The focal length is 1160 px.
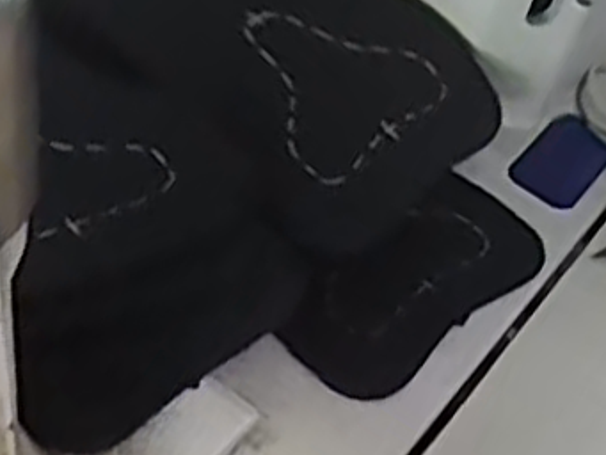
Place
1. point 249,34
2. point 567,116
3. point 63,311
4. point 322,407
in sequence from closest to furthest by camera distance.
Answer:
1. point 63,311
2. point 322,407
3. point 249,34
4. point 567,116

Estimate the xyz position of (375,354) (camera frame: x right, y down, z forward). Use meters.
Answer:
(0.023, 0.039, 0.361)

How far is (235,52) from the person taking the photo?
37.6cm

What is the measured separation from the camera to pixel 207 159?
0.340 m

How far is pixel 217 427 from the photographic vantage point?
330 mm

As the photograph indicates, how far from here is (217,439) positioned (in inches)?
12.91

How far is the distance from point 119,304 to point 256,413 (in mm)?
53

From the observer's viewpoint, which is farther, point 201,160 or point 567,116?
point 567,116

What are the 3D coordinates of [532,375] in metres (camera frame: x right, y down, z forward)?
(0.075, 0.048, 0.373)

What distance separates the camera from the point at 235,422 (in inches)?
13.17

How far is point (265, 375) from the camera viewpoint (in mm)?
351

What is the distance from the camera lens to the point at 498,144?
44.4 centimetres

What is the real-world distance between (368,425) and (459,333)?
0.050 metres

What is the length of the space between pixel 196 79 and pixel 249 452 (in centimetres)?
11.5

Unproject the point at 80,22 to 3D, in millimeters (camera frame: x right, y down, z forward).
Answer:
(-68, -63, 377)

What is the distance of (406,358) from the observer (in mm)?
364

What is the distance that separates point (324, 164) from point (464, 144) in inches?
2.73

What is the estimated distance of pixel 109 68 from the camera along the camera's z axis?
37.0 centimetres

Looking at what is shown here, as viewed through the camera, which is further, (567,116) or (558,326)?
(567,116)

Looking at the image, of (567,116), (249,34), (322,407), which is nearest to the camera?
(322,407)

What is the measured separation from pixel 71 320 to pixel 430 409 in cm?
11.4

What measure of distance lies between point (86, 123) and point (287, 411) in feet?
0.336

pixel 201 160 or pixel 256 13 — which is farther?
pixel 256 13
